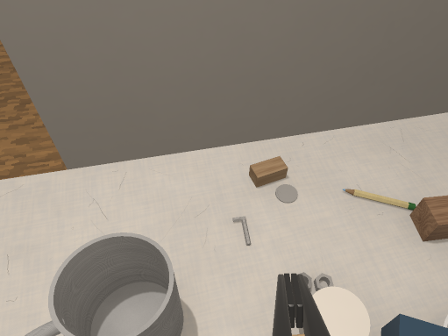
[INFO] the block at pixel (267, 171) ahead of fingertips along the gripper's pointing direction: 0.27 metres
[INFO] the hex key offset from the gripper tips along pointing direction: 0.22 metres
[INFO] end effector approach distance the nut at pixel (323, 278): 0.19 metres
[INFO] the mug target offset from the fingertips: left by 0.14 metres; down by 0.10 metres; forward by 0.15 metres
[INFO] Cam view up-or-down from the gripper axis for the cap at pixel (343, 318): down
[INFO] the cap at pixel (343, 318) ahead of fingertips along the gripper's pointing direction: 0.14 metres
